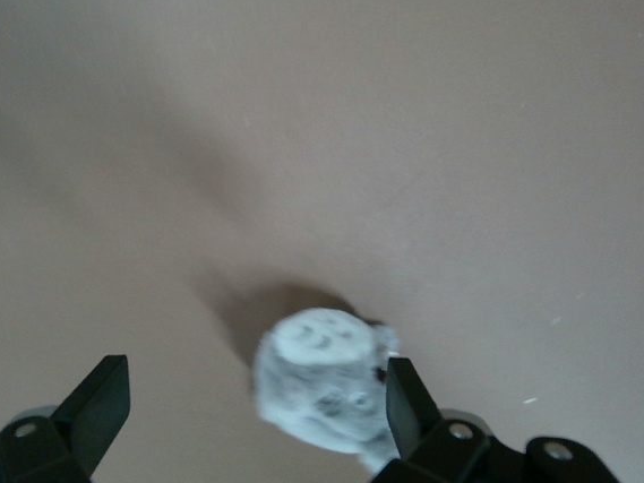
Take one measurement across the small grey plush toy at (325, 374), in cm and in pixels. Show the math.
Real size ≈ 7.4 cm
Opposite edges: (325, 309), (326, 448)
Apparent size = √((326 - 325)² + (448 - 309)²) = 139 px
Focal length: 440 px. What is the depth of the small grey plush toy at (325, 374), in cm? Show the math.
Distance from the camera = focal length × real size / apparent size = 440 × 7.4 / 139 = 23.4 cm
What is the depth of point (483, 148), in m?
0.280
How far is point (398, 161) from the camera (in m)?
0.276
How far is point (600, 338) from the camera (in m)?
0.327
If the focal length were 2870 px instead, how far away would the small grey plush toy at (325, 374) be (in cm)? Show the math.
Distance from the camera = focal length × real size / apparent size = 2870 × 7.4 / 139 = 152.8 cm
